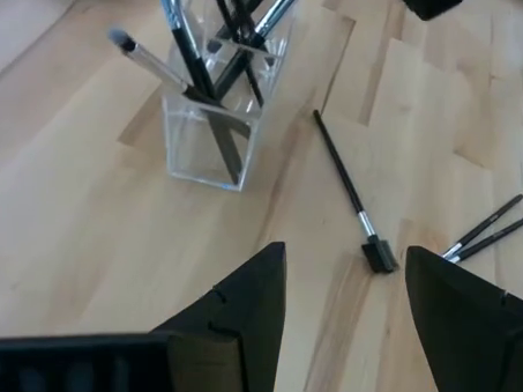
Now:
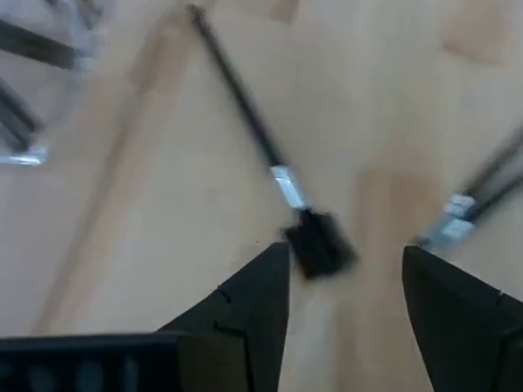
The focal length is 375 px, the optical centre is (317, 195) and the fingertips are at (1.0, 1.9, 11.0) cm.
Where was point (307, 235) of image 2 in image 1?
[374, 249]
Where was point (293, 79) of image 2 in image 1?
[369, 161]
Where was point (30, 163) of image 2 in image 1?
[236, 190]
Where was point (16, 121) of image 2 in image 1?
[233, 166]
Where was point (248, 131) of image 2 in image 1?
[344, 188]
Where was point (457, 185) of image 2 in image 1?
[455, 237]
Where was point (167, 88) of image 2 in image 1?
[301, 157]
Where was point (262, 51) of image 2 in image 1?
[352, 141]
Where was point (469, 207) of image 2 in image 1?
[460, 249]
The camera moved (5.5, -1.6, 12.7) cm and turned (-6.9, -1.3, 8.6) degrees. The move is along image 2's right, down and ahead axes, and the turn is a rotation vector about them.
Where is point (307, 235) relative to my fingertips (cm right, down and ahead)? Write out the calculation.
Match in image 1: (374, 249)
Lens distortion: small
Corrected for the turn = (374, 249) rotated by (6.9, 1.3, -8.6) degrees = (386, 194)
Shift in x = 386 - 307 = 79 px
Pixels from centre = 386 - 317 = 69 px
Depth = (focal length × move right - pixels from centre × move ahead) / shift = (375 × 5.5 - 69 × 12.7) / 79 = (2062.5 - 876.3) / 79 = 1186.2 / 79 = 15.0 cm
Right of the camera = (x - centre x) × depth / focal length = (307 - 317) × 15.0 / 375 = -0.4 cm
Down from the camera = (y - centre y) × depth / focal length = (235 - 195) × 15.0 / 375 = 1.6 cm
Offset = (right, down, depth) - fingertips = (-0.4, 1.6, 15.0) - (1.0, 1.9, 11.0) = (-1.4, -0.3, 4.0) cm
Would closing now pinch that exact spot? no
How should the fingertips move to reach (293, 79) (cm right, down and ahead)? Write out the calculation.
Match in image 1: (369, 161)
Lens distortion: small
Corrected for the turn = (369, 161) rotated by (6.9, 1.3, -8.6) degrees = (370, 106)
Shift in x = 370 - 293 = 77 px
Pixels from centre = 370 - 317 = 53 px
Depth = (focal length × move right - pixels from centre × move ahead) / shift = (375 × 5.5 - 53 × 12.7) / 77 = (2062.5 - 673.1) / 77 = 1389.4 / 77 = 18.0 cm
Right of the camera = (x - centre x) × depth / focal length = (293 - 317) × 18.0 / 375 = -1.2 cm
Down from the camera = (y - centre y) × depth / focal length = (79 - 195) × 18.0 / 375 = -5.6 cm
Offset = (right, down, depth) - fingertips = (-1.2, -5.6, 18.0) - (1.0, 1.9, 11.0) = (-2.2, -7.5, 7.0) cm
Would closing now pinch that exact spot? no
